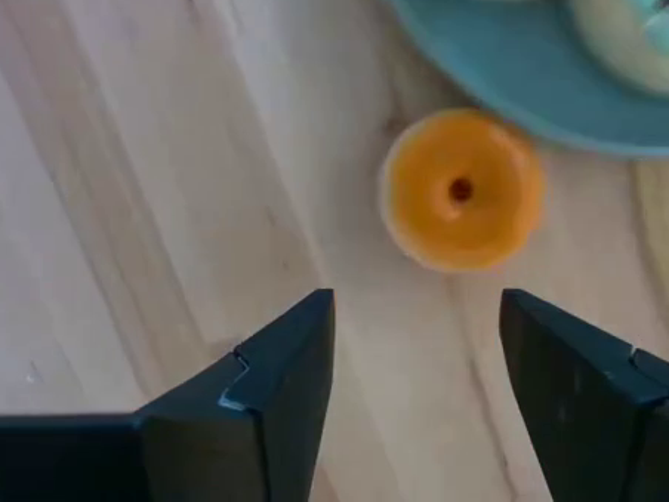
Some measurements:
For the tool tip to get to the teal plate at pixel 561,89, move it 4.6cm right, 4.5cm up and 6.2cm forward.
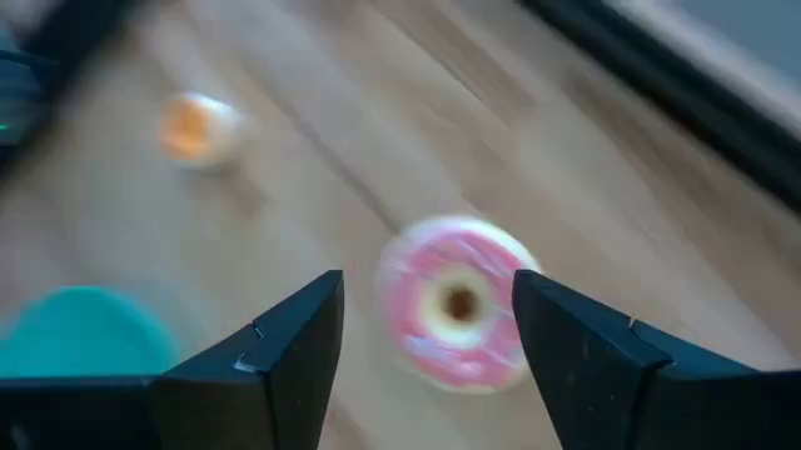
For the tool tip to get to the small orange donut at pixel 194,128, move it 15.5cm left, 1.7cm up and 19.6cm forward.
